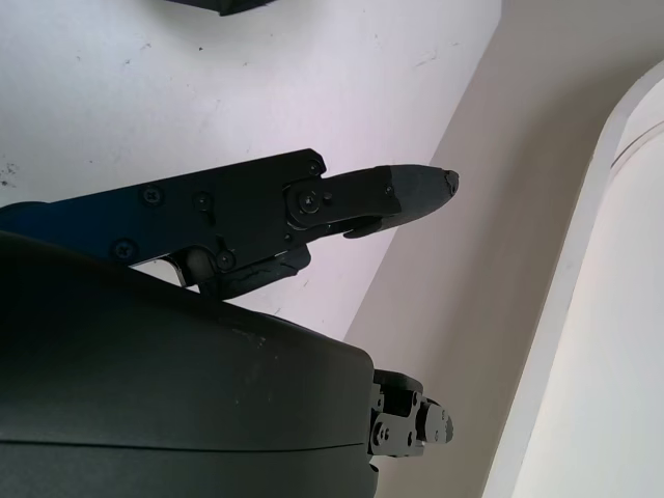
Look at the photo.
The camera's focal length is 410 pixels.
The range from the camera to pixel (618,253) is 78.7cm.
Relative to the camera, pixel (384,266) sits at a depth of 74.2cm.
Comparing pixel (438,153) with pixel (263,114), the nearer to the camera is pixel (263,114).
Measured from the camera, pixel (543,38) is 87.5cm away.
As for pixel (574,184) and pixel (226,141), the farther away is pixel (574,184).
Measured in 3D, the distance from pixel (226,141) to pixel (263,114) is 4.6cm.
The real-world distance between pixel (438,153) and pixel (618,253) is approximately 40.2cm.
